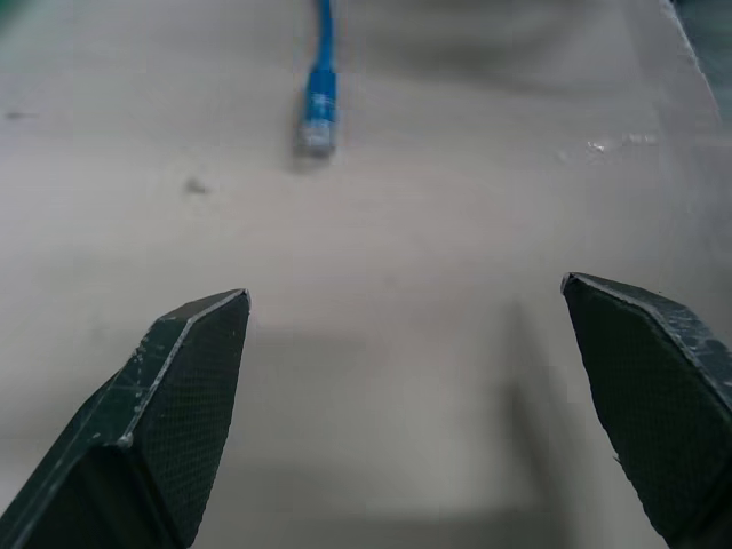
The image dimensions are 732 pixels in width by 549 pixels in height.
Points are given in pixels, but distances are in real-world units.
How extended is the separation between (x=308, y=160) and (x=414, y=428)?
0.263 ft

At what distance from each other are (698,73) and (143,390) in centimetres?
18.8

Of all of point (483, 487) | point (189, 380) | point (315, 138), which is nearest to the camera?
point (189, 380)

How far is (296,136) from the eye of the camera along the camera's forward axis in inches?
5.39

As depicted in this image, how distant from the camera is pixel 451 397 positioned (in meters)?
0.102

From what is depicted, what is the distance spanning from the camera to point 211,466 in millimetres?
75

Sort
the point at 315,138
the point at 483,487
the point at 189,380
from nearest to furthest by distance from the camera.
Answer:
the point at 189,380 → the point at 483,487 → the point at 315,138

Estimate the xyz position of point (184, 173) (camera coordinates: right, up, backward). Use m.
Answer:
(-0.053, 0.030, -0.132)

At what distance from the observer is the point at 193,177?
0.131 metres

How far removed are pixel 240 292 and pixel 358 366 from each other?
0.102 ft

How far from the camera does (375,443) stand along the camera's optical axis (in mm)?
95

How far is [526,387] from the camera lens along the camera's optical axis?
0.102 m

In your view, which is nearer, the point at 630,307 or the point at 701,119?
the point at 630,307

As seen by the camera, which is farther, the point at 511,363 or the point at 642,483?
the point at 511,363

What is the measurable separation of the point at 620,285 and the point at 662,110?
9.0 centimetres

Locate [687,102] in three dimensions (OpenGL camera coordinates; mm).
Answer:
(105, 57, -145)

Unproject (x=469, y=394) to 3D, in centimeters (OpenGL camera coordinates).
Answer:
(2.3, -2.7, -10.2)

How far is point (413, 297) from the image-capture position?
0.367ft

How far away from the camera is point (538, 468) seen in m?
0.094

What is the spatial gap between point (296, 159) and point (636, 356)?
10.0cm

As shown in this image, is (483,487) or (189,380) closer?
(189,380)

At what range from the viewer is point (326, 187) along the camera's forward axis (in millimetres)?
127
